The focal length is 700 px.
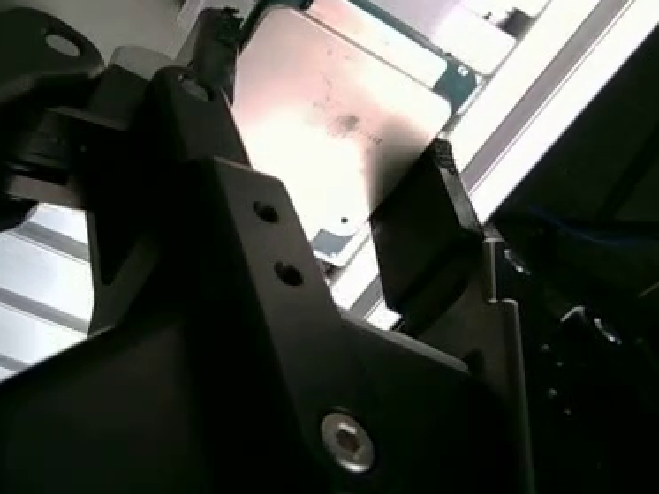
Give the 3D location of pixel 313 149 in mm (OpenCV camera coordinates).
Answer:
(-3, -21, 147)

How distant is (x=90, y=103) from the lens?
0.346ft

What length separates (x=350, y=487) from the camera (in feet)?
0.209

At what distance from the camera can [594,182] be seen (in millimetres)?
1244

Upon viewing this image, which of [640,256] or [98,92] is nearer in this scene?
[98,92]

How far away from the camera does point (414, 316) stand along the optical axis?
140mm

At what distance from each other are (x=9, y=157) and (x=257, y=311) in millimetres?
49

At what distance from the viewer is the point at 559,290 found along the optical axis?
4.517ft

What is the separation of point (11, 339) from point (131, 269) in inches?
9.53

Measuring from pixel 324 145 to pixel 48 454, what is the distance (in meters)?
0.099

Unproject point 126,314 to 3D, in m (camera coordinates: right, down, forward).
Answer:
(-0.028, 0.009, 0.094)

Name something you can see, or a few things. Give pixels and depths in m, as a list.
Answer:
- cpu [347, 133]: 0.146 m

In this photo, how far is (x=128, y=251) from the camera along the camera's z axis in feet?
0.331

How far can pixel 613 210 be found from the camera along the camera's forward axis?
1.268m

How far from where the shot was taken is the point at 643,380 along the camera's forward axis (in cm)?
12.0

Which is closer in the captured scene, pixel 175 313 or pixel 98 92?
pixel 175 313

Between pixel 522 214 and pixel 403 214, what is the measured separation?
116.5 centimetres

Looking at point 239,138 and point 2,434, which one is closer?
point 2,434
